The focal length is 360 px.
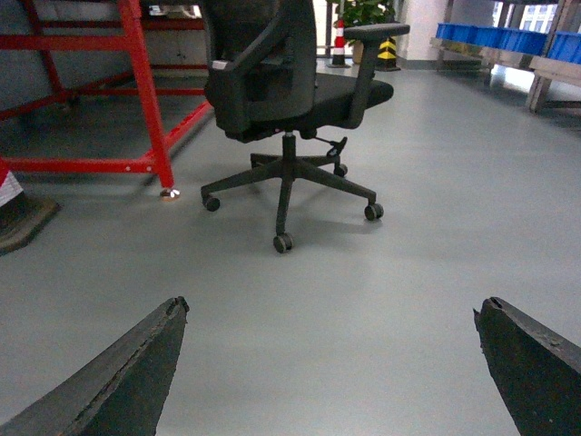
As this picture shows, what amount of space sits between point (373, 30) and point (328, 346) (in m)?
0.813

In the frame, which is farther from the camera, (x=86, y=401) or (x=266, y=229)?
(x=266, y=229)

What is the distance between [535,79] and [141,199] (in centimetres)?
270.2

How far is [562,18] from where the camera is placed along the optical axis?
2.295 m

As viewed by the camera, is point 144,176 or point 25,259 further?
point 144,176

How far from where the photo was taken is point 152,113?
1.262 m

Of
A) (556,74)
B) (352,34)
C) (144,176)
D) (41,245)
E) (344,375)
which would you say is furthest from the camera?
(556,74)

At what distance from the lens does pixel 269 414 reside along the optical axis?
0.690m

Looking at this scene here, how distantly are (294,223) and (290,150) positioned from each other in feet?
0.873

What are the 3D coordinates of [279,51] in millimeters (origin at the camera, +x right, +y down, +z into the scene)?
(-46, -464, 964)

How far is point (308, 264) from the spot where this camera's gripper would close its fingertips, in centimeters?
97.6

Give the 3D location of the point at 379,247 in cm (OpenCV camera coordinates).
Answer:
(26.2, 6.7, 114.6)

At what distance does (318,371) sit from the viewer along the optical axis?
0.769 metres

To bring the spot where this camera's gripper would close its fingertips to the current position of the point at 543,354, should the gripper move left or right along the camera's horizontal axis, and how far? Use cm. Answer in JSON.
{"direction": "right", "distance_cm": 4.2}

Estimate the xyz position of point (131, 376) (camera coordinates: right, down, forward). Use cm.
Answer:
(-3.5, 3.2, 7.7)

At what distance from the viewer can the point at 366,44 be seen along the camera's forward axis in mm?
1004

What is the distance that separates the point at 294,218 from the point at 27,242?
0.878 m

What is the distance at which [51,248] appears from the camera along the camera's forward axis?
3.756ft

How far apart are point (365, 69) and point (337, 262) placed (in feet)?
1.839

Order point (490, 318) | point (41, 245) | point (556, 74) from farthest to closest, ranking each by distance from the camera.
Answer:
point (556, 74) → point (41, 245) → point (490, 318)

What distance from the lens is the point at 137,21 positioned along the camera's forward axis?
1.119m

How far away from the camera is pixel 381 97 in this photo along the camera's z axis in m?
1.225

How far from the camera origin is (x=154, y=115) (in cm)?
127.0

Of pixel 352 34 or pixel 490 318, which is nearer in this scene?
pixel 490 318

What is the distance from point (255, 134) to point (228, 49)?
257 millimetres

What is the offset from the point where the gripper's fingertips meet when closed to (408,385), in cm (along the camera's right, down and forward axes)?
(21.8, 30.2, 63.8)

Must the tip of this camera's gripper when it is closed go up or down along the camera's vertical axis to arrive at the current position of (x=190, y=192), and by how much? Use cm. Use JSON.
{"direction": "up", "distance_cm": 16.2}
